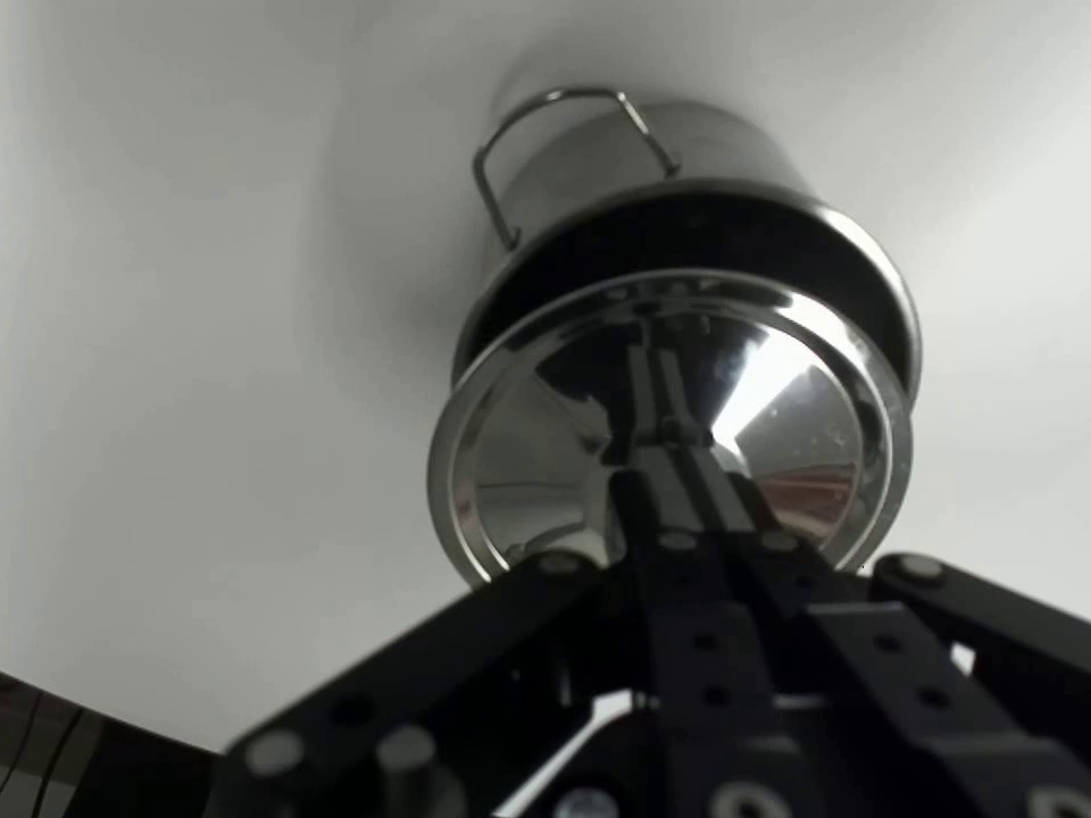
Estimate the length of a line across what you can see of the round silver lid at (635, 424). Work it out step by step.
True size ≈ 10.1 cm
Edge pixels: (435, 433), (907, 412)
Size in the image = √((907 - 435)² + (433 - 412)²) = 472 px
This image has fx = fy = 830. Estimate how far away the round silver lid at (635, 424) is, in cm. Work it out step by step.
Depth = focal length × true size / size in the image = 830 × 10.1 / 472 = 17.8 cm
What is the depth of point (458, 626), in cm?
10.6
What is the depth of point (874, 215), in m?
0.230
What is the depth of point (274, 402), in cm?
26.7
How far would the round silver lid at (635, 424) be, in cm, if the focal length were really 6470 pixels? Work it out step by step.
Depth = focal length × true size / size in the image = 6470 × 10.1 / 472 = 138.4 cm
